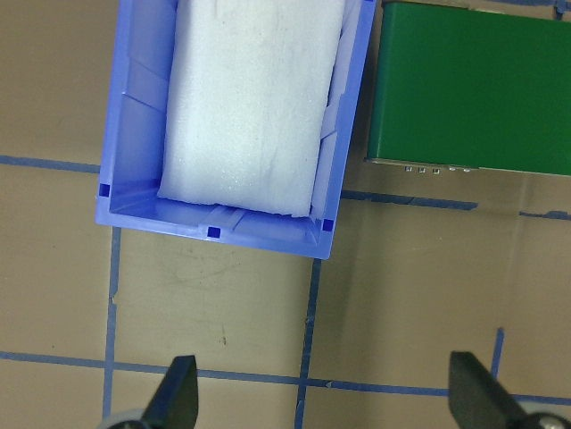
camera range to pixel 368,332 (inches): 20
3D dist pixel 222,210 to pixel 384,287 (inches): 8
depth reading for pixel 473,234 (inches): 19
